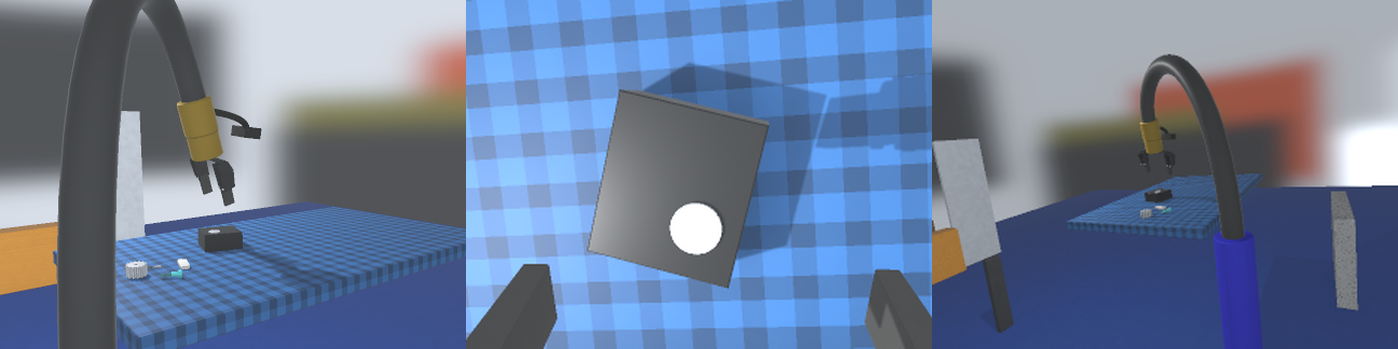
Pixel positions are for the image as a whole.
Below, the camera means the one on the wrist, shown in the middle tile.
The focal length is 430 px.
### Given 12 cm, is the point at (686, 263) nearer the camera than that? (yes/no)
No

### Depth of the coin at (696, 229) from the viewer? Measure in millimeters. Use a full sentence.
Relative to the camera, the coin at (696, 229) sits at a depth of 211 mm.

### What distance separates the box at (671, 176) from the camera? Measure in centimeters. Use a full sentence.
Along the camera's viewing axis, the box at (671, 176) is 21.0 cm out.

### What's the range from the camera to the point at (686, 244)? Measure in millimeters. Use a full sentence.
The point at (686, 244) appears at a camera distance of 213 mm.

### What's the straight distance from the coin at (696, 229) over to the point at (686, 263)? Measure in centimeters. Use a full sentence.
As the crow flies, the coin at (696, 229) to the point at (686, 263) is 1.9 cm.

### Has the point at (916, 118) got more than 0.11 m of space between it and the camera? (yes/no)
Yes

